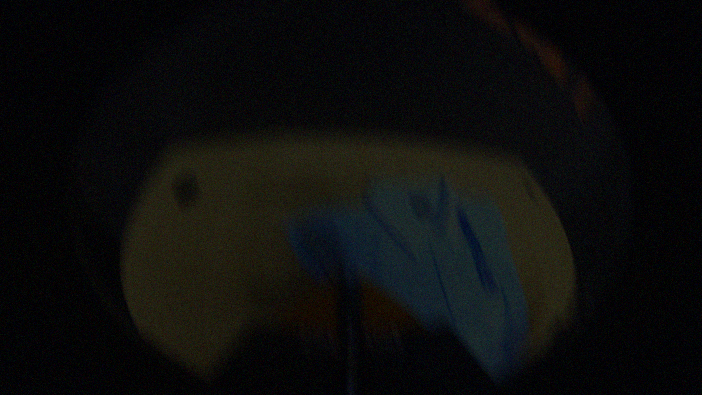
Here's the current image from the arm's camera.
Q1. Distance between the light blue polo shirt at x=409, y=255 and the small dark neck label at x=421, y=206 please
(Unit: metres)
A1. 0.089 meters

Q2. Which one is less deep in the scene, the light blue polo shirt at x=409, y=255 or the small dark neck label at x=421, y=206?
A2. The light blue polo shirt

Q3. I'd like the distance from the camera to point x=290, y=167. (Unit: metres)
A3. 0.283 meters

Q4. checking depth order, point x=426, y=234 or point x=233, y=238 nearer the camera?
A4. Point x=233, y=238

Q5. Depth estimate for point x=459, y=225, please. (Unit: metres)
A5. 0.245 meters

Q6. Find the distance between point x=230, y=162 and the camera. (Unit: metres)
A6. 0.276 meters

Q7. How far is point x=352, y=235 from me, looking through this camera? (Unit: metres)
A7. 0.226 meters

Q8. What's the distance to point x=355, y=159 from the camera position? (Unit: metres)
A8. 0.313 meters

